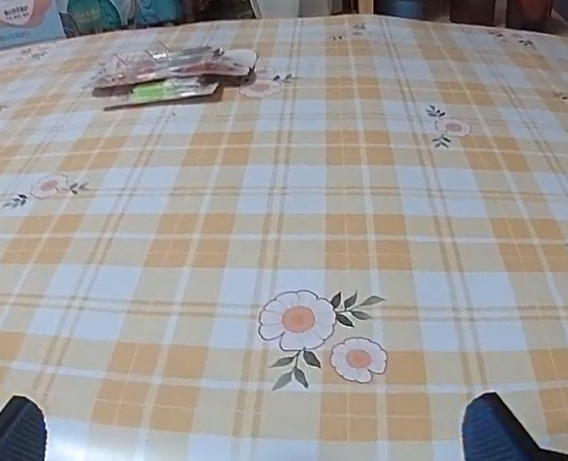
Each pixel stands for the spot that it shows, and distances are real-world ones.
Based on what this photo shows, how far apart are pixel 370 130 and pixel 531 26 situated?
0.42 metres

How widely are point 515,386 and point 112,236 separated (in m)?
0.25

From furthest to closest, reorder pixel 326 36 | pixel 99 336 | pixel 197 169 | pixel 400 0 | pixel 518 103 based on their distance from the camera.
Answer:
pixel 400 0 → pixel 326 36 → pixel 518 103 → pixel 197 169 → pixel 99 336

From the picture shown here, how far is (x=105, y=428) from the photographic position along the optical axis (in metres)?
0.22

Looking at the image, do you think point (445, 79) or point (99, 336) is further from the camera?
point (445, 79)

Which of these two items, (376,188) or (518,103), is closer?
(376,188)

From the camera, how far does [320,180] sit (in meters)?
0.36

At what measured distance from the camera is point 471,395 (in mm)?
224

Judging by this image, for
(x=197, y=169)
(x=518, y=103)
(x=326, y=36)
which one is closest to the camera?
(x=197, y=169)

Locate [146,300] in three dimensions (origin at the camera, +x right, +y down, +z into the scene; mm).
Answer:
(-76, 38, 280)

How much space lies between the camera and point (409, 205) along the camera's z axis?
33.1 cm

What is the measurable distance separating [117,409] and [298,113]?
290 mm

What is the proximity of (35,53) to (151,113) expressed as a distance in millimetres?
324

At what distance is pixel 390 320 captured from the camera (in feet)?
0.86

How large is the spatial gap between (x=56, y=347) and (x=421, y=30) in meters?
0.54

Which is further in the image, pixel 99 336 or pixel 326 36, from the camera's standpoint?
pixel 326 36

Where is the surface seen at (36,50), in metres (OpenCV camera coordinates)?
(-0.345, -0.259, 0.647)

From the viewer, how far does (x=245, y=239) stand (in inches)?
12.36

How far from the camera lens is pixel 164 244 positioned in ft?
1.03

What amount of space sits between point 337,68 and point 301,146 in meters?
0.15

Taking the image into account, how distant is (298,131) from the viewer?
1.342 feet

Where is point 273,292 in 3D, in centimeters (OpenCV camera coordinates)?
(-0.6, 3.3, 28.0)

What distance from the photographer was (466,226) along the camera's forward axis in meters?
0.31
